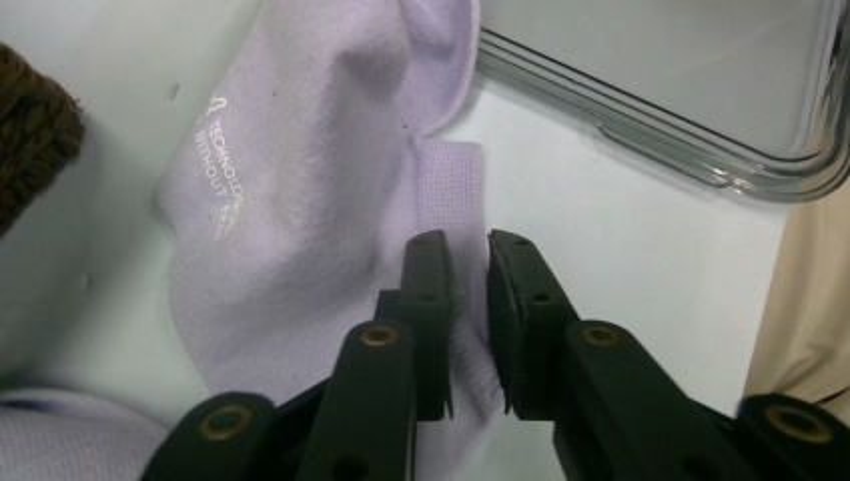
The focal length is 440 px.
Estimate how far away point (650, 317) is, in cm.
11.9
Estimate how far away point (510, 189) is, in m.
0.123
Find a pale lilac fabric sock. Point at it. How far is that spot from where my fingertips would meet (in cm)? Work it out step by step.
Where the fingertips would meet: at (462, 269), depth ~ 11.4 cm
Pale lilac fabric sock: at (311, 177), depth ~ 9.0 cm
Ahead = object depth - fingertip depth = 9.0 - 11.4 = -2.4 cm
Right of the fingertips ~ -3.3 cm
Down from the fingertips ~ -2.1 cm
Straight-line distance = sqrt(ahead**2 + right**2 + down**2) = sqrt((-2.4)**2 + (-3.3)**2 + (-2.1)**2) = 4.6 cm
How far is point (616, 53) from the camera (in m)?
0.137
